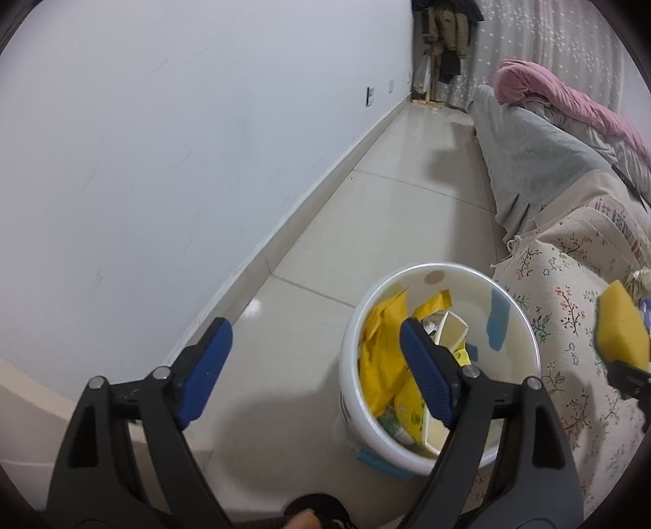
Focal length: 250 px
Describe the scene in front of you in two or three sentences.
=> I'm looking down a narrow tiled walkway between a plain wall and a bed covered with several fabrics. A round container holding yellow and white items stands on the floor near my gripper, and a yellow object rests on the patterned cloth to the right. Clothes hang at the far end, next to a patterned curtain.
how about point column 271, row 309, is it farther than 0.4 m from the camera
Return a boolean.
=> True
i need the depth for point column 187, row 149
A rough figure will do.
=> Approx. 0.29 m
Can you measure the bin at column 390, row 446 to point column 127, row 137? A rough figure will do.
=> Approx. 0.37 m
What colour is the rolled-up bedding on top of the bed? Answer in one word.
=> Pink
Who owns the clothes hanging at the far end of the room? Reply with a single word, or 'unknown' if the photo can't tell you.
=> Unknown
